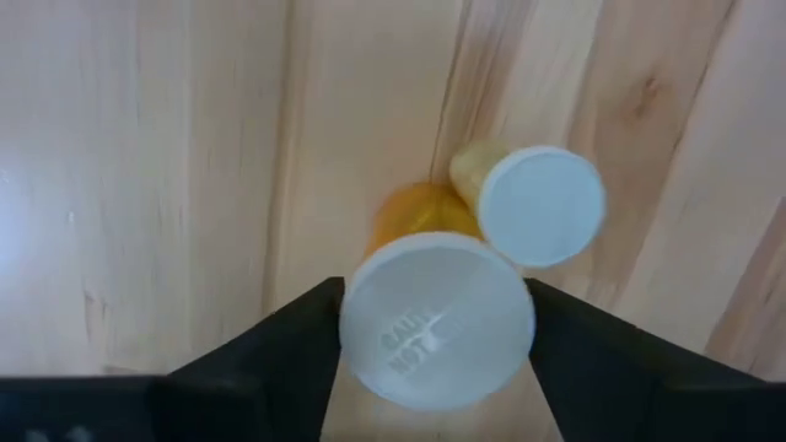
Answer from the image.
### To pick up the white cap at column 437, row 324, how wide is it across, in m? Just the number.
0.042

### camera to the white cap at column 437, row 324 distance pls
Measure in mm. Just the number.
87

